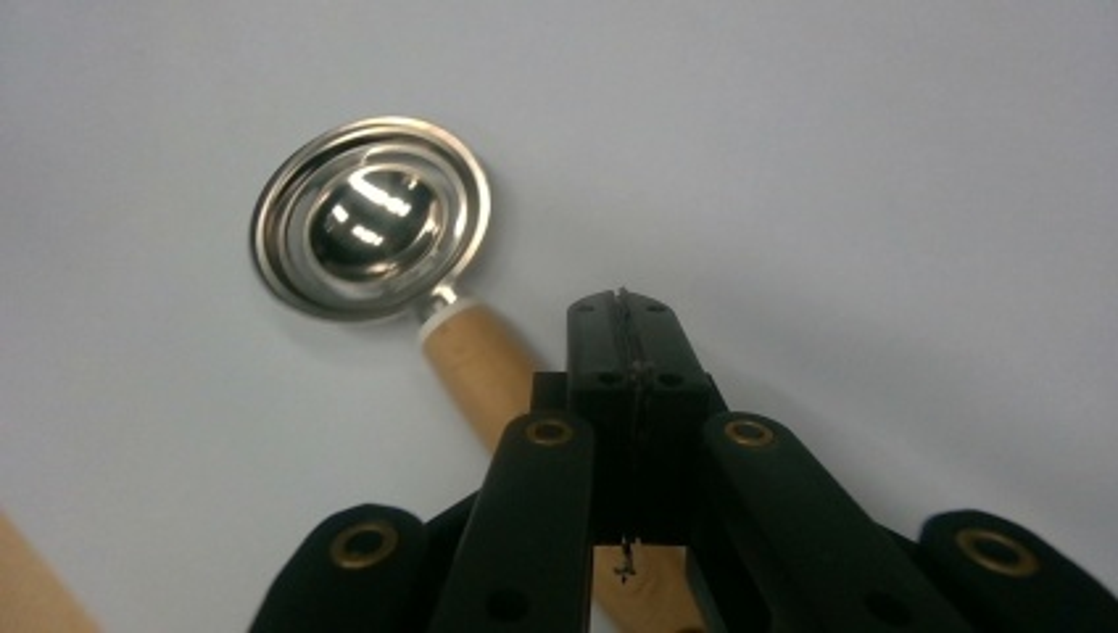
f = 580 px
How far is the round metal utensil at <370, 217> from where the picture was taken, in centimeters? 17.5cm
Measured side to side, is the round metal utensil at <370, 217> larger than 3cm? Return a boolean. True
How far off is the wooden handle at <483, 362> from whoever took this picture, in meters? 0.143m
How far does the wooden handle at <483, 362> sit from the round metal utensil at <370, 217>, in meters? 0.066m
